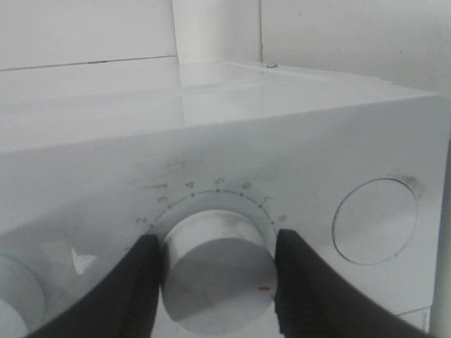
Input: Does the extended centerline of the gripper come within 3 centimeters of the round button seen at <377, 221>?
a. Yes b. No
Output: b.
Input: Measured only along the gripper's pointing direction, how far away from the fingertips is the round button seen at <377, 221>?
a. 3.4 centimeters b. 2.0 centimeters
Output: b.
